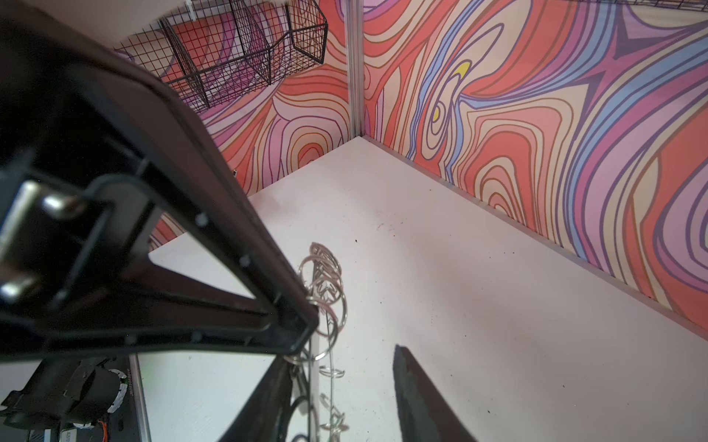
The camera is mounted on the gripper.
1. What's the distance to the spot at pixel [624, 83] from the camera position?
13.7 in.
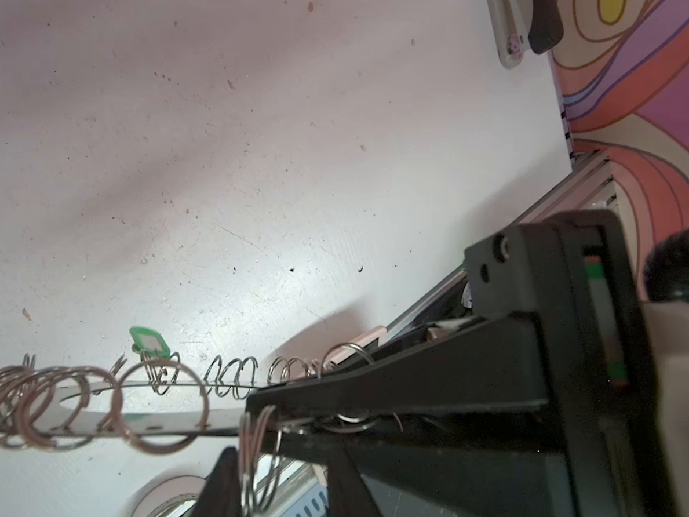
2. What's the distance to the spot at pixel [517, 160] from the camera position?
21.7 in.
